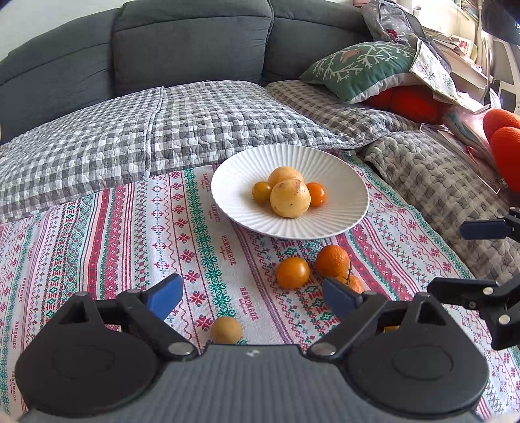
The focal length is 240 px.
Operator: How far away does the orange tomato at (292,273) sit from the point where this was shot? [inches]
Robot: Around 9.4 in.
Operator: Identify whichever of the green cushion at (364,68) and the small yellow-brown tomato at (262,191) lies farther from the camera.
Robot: The green cushion, I'd say.
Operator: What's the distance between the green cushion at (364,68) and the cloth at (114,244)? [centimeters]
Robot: ~63.5 cm
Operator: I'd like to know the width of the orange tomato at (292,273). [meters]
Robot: The orange tomato at (292,273): about 0.038 m.
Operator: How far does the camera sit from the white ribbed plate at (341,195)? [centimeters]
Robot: Somewhere near 32.6 cm.
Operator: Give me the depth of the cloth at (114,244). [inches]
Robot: It's roughly 11.2 in from the lens.
